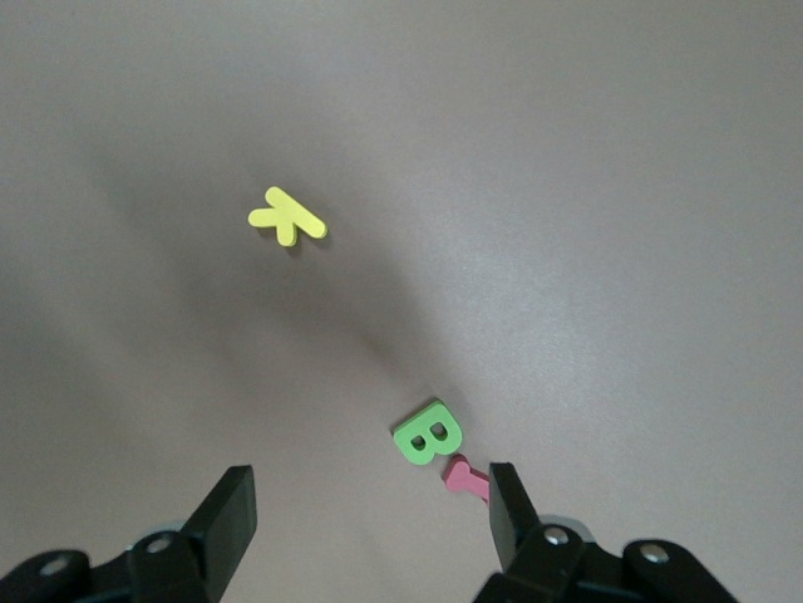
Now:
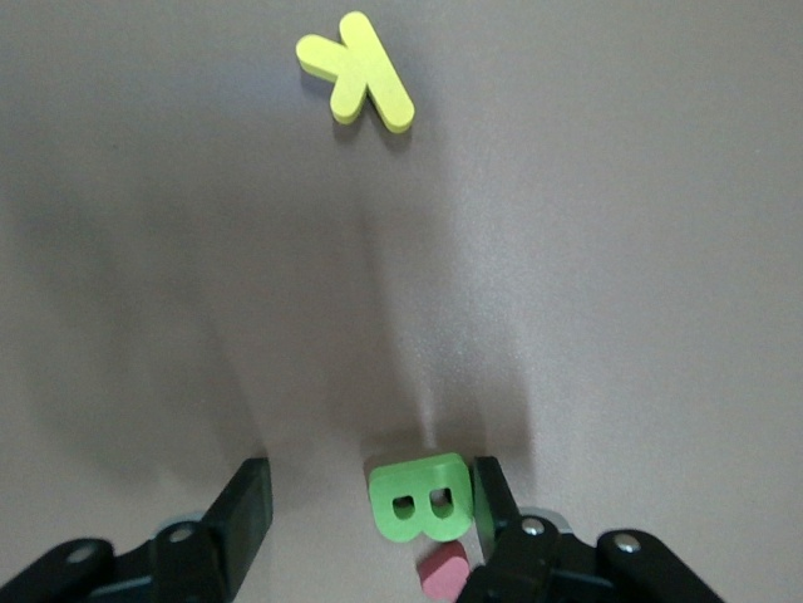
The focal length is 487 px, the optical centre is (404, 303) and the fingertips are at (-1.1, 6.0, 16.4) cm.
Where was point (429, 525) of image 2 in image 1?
[438, 447]
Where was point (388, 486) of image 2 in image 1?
[405, 433]
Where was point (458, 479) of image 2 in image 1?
[443, 414]
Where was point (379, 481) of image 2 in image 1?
[399, 433]
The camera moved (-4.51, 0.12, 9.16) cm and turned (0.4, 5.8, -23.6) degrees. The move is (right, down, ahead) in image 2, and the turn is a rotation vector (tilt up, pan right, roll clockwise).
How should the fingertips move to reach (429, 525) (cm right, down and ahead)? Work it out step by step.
Match in image 1: (438, 447)
Lens distortion: small
Without the rotation = (438, 447) rotated by (-0.4, -5.8, 23.6) degrees = (328, 443)
Disparity in x = 328 - 429 = -101 px
Pixels from centre = 328 - 404 = -76 px
Depth = (focal length * move right - pixels from centre * move ahead) / disparity = (487 * (-4.51) - (-76) * 9.16) / (-101) = (-2196.37 - (-696.16)) / (-101) = -1500.21 / (-101) = 14.9 cm
Right of the camera = (x - centre x) * depth / focal length = (429 - 404) * 14.9 / 487 = 0.8 cm
Down from the camera = (y - centre y) * depth / focal length = (525 - 303) * 14.9 / 487 = 6.8 cm
From the fingertips = (right, down, depth) - fingertips = (0.8, 6.8, 14.9) - (-1.1, 6.0, 16.4) = (1.9, 0.8, -1.5) cm
Between the fingers? yes
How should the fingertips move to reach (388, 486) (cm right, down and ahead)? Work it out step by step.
Match in image 1: (405, 433)
Lens distortion: small
Without the rotation = (405, 433) rotated by (-0.4, -5.8, 23.6) degrees = (303, 417)
Disparity in x = 303 - 388 = -85 px
Pixels from centre = 303 - 404 = -101 px
Depth = (focal length * move right - pixels from centre * move ahead) / disparity = (487 * (-4.51) - (-101) * 9.16) / (-85) = (-2196.37 - (-925.16)) / (-85) = -1271.21 / (-85) = 15.0 cm
Right of the camera = (x - centre x) * depth / focal length = (388 - 404) * 15.0 / 487 = -0.5 cm
Down from the camera = (y - centre y) * depth / focal length = (486 - 303) * 15.0 / 487 = 5.6 cm
From the fingertips = (right, down, depth) - fingertips = (-0.5, 5.6, 15.0) - (-1.1, 6.0, 16.4) = (0.6, -0.4, -1.4) cm
Between the fingers? yes
